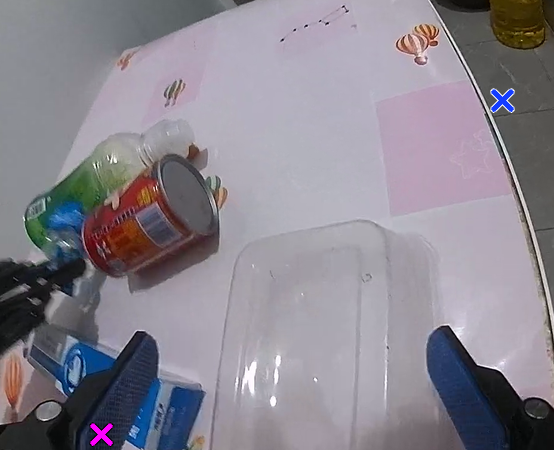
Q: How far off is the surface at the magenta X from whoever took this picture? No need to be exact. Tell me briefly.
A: Around 7 centimetres.
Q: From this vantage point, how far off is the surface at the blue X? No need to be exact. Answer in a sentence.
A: That's 71 centimetres.
